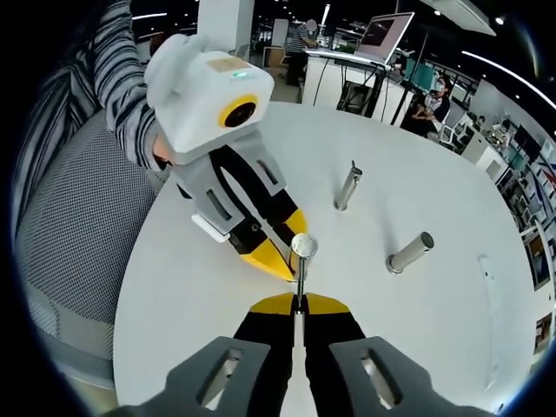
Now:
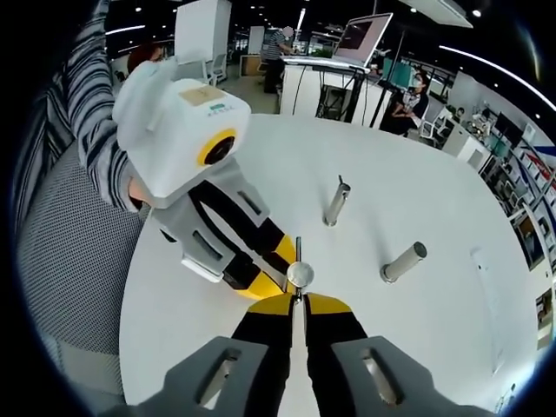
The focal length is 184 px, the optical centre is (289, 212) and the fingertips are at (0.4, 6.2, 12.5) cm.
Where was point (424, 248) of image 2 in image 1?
[431, 239]
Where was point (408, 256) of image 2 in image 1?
[415, 247]
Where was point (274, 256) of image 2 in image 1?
[283, 227]
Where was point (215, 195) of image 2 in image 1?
[234, 161]
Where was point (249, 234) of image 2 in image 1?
[262, 201]
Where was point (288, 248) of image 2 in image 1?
[299, 220]
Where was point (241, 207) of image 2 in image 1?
[258, 175]
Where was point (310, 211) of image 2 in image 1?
[322, 194]
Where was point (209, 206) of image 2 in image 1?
[228, 170]
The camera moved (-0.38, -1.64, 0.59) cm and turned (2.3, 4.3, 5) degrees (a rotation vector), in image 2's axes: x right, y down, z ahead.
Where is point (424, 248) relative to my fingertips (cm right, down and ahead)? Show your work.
Match in image 1: (431, 239)
Lens distortion: too large to triangulate
Depth ≈ 14.9 cm
Right of the camera ≈ 13.8 cm
Down from the camera ≈ 3.6 cm
From the fingertips = (right, down, depth) − fingertips = (13.8, 3.6, 14.9) − (0.4, 6.2, 12.5) = (13.4, -2.6, 2.4) cm
Is that point where the fingertips would close? no
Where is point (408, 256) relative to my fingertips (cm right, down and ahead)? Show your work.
Match in image 1: (415, 247)
Lens distortion: too large to triangulate
Depth ≈ 15.7 cm
Right of the camera ≈ 12.3 cm
Down from the camera ≈ 4.5 cm
From the fingertips = (right, down, depth) − fingertips = (12.3, 4.5, 15.7) − (0.4, 6.2, 12.5) = (11.9, -1.7, 3.2) cm
Is that point where the fingertips would close? no
